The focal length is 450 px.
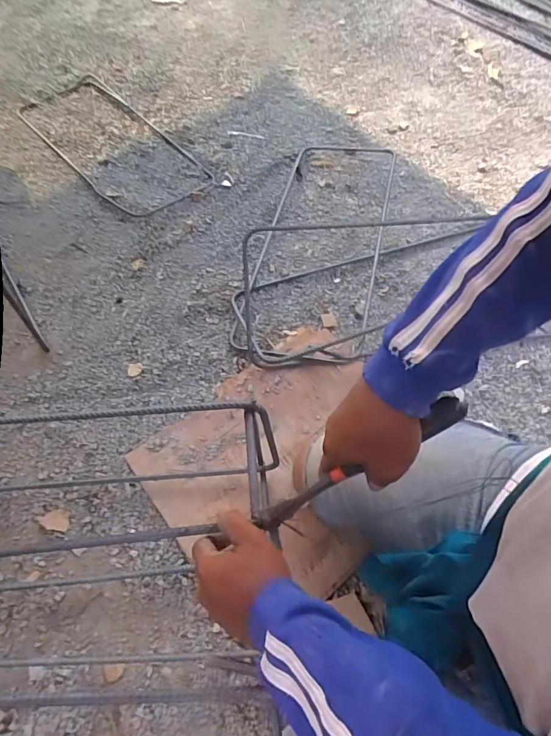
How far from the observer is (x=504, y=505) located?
39.8 cm

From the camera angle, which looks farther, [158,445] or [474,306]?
[158,445]

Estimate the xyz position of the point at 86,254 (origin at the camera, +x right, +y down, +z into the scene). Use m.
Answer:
(-0.437, -0.262, 1.045)

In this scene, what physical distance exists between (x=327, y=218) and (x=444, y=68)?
2.984 ft

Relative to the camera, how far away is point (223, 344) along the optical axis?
36.40 inches

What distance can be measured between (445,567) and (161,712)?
18.11 inches

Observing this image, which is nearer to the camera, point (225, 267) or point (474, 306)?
point (474, 306)

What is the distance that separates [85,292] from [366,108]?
1020 millimetres

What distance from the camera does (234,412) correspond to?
2.694ft

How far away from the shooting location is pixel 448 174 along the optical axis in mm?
1257

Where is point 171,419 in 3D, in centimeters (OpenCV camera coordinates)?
(-18.9, 9.4, 82.2)

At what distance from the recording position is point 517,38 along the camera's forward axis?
5.517ft

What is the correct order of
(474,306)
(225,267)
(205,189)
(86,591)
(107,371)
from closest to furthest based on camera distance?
(474,306), (86,591), (107,371), (225,267), (205,189)

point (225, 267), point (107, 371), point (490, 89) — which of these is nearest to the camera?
point (107, 371)

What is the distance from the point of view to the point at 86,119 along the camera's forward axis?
1.274 meters

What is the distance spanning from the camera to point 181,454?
0.796 m

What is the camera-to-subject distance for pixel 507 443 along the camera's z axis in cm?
53.8

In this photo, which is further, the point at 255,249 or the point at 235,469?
the point at 255,249

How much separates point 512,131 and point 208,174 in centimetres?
94.3

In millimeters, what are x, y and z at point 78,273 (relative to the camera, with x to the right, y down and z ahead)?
(-445, -215, 1022)

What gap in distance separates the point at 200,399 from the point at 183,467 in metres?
0.136

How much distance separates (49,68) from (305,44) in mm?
818

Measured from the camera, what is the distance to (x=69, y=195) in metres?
1.134
